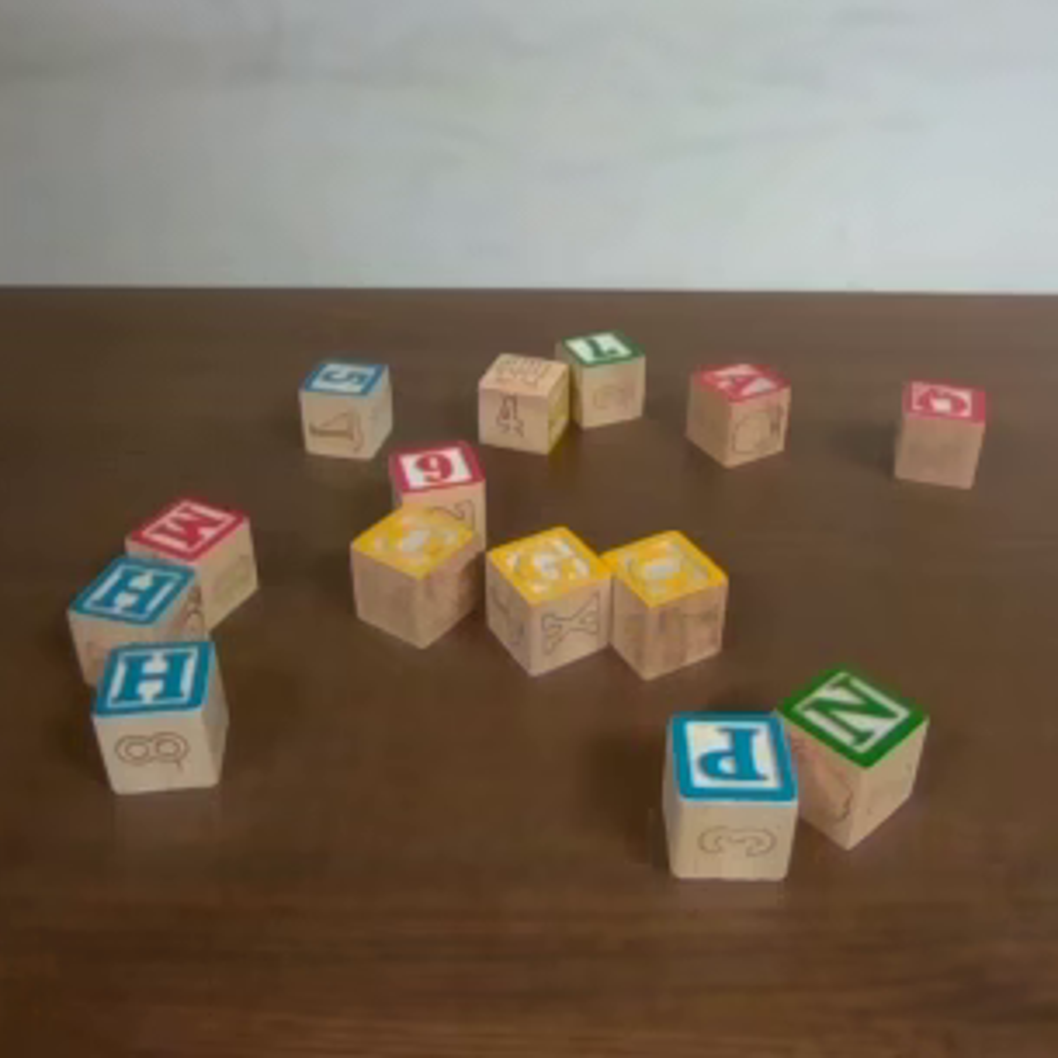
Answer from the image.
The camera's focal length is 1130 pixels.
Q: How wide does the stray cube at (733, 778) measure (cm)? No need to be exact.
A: 3 cm.
